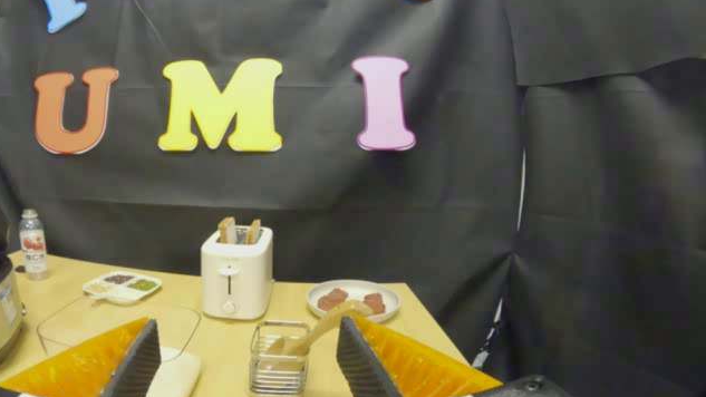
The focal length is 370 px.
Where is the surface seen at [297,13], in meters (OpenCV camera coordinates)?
(-0.128, -0.620, 0.923)

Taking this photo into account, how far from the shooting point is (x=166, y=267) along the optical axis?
88.5 centimetres

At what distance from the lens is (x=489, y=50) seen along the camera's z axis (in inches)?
39.33

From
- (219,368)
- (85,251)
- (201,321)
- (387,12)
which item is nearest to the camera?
(219,368)

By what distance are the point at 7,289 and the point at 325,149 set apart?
2.651 ft

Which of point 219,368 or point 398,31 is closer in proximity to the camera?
point 219,368

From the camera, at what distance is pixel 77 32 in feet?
2.46

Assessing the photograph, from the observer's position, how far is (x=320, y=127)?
3.075ft

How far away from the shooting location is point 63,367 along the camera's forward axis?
0.07 metres

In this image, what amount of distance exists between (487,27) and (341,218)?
84.7 cm

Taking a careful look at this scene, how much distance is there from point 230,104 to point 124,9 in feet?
1.70

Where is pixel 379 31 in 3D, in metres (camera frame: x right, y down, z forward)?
(0.112, -0.551, 0.959)

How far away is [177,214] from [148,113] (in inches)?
13.42

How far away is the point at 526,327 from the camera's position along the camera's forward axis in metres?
0.98

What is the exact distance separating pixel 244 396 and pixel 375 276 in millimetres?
636

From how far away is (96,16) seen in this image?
0.76 meters

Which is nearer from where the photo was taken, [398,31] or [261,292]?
[261,292]

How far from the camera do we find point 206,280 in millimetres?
604

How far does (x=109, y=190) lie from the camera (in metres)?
0.83

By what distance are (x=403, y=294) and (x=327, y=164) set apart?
0.43 metres

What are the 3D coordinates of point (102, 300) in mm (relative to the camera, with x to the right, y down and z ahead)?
(-501, 255, 578)

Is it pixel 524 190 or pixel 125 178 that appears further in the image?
pixel 524 190

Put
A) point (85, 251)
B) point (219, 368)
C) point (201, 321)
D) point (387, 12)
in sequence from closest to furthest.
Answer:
point (219, 368)
point (201, 321)
point (85, 251)
point (387, 12)
